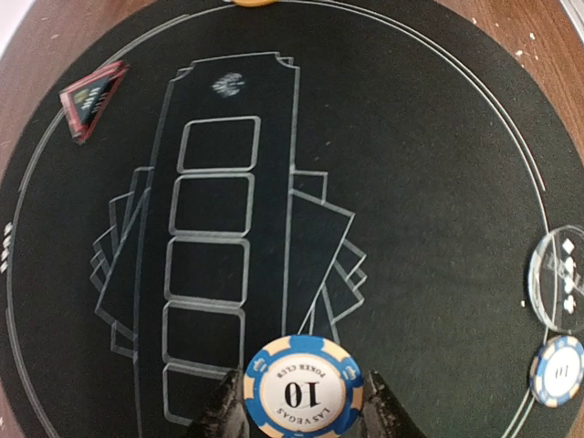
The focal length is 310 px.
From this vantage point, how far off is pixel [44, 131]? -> roughly 7.6in
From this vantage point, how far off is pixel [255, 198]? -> roughly 6.2in
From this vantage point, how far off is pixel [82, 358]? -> roughly 6.0in
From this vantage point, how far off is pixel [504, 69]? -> roughly 6.1in
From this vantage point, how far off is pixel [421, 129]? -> roughly 6.1in
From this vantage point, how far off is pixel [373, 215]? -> roughly 5.9in
